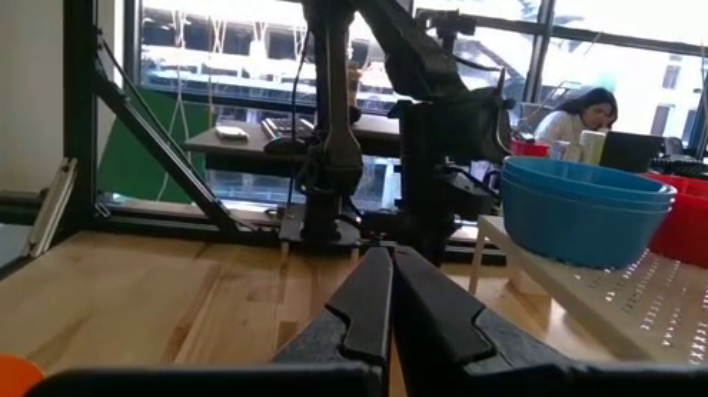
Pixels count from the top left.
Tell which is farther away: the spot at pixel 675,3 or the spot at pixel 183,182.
spot at pixel 675,3
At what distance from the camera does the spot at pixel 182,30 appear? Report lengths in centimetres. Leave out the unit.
309.1
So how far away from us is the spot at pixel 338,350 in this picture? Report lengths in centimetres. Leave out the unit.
6.1
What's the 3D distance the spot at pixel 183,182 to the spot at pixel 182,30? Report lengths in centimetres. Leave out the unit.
280.1
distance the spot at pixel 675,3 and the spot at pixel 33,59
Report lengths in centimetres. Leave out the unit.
423.1
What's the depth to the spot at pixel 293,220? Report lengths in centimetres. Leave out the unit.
76.2
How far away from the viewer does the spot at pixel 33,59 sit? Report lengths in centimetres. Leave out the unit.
254.5
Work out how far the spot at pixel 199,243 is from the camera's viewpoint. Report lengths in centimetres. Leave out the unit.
69.0
